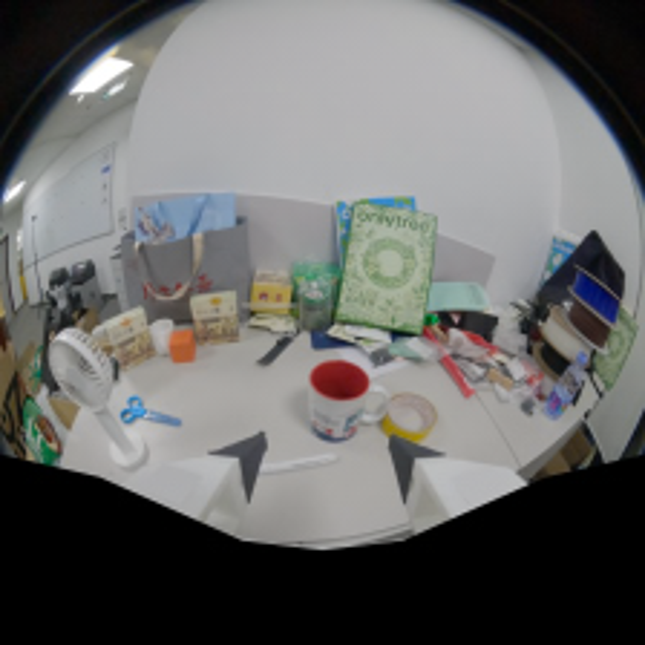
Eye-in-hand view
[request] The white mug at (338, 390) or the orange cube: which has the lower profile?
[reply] the orange cube
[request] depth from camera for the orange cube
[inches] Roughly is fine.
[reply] approximately 18 inches
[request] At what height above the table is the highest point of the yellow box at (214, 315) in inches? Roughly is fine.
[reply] approximately 4 inches
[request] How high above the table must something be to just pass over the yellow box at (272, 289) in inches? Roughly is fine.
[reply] approximately 4 inches
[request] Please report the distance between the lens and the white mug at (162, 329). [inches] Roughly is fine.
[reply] approximately 19 inches
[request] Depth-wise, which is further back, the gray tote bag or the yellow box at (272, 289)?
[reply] the yellow box
